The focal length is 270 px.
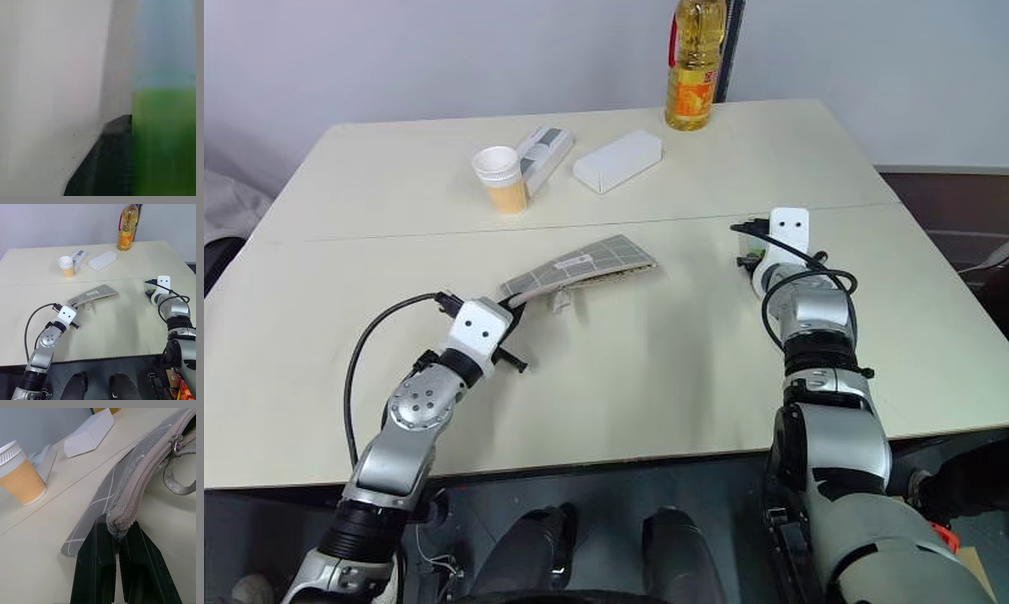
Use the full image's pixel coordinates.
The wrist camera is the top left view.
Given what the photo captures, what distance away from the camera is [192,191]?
0.246 feet

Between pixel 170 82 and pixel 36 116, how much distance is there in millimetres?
57

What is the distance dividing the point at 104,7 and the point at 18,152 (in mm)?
85

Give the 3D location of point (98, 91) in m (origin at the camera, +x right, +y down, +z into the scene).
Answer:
(0.000, -0.003, 0.119)

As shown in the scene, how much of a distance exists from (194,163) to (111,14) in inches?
3.65

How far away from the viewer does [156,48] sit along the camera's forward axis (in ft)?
0.33

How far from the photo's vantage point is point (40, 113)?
0.385ft

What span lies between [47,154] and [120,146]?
0.149 feet

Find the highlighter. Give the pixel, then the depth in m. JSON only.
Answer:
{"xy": [167, 111], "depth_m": 0.085}

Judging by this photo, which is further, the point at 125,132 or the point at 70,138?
the point at 70,138

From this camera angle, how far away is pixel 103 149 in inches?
2.77

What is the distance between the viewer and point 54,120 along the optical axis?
115 millimetres

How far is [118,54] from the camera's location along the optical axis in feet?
0.42

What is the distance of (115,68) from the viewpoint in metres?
0.12

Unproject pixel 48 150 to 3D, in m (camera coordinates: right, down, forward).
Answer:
(-0.019, 0.020, 0.108)

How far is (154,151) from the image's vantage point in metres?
0.08

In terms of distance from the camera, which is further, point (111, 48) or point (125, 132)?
point (111, 48)
